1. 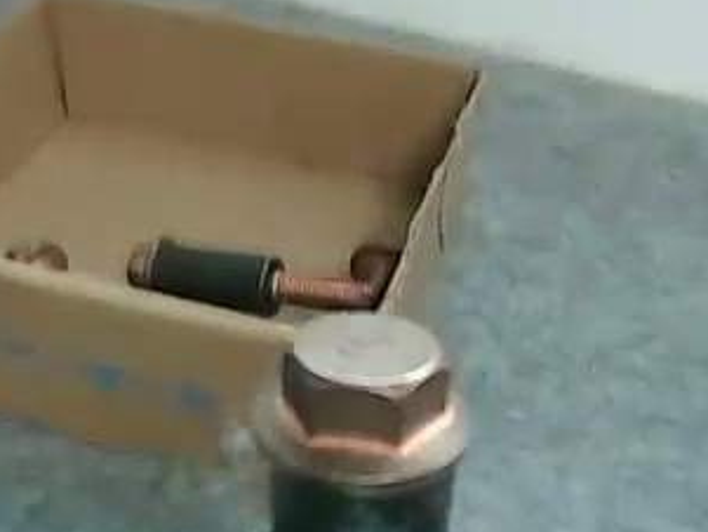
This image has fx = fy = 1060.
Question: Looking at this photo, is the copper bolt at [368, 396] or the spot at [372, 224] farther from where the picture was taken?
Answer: The spot at [372, 224].

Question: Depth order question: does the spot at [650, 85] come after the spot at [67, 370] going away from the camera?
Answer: Yes.

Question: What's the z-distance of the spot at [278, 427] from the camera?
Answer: 98 millimeters.

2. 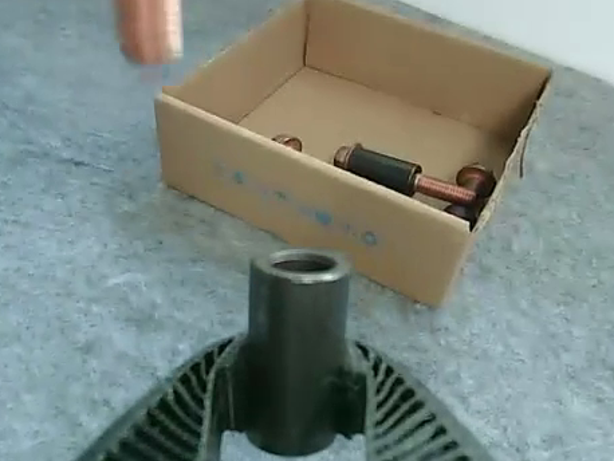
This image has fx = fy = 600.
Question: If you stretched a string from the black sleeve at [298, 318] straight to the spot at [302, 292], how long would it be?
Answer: 5 millimeters.

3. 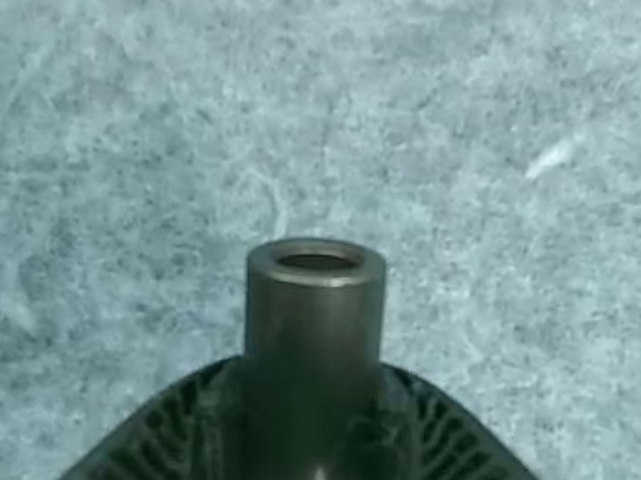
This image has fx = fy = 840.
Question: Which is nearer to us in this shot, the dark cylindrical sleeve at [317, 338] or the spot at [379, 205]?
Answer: The dark cylindrical sleeve at [317, 338].

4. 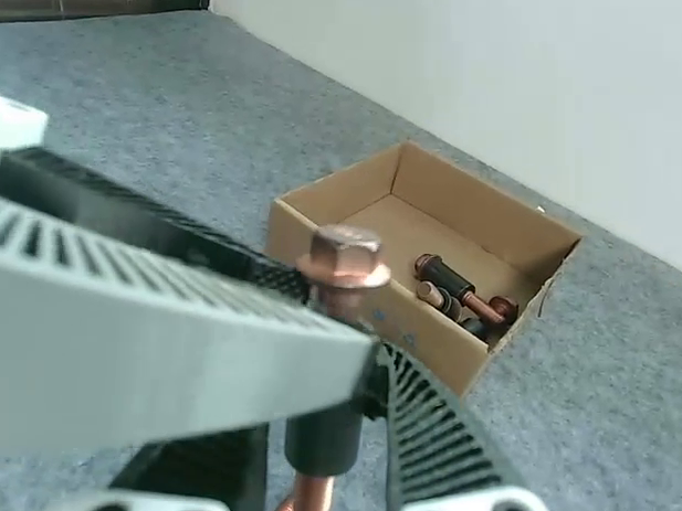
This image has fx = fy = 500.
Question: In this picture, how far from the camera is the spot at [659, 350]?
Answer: 335 millimeters.

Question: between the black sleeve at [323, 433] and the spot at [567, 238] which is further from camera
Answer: The spot at [567, 238].

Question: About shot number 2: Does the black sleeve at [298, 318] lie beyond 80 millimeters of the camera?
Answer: Yes.

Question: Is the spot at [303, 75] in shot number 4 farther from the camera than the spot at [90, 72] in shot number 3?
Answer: Yes.

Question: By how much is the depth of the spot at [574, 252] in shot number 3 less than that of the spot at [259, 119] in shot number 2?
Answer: 187 millimeters.

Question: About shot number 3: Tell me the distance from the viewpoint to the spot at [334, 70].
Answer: 166 millimeters.

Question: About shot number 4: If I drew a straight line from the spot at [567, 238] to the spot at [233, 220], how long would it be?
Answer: 234 millimeters.

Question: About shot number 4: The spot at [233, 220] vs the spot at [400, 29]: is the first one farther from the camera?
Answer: No.

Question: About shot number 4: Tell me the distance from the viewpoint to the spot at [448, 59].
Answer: 489 millimeters.

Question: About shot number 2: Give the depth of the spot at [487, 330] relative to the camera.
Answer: 259 millimeters.

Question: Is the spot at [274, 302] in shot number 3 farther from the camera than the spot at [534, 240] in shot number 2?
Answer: No.

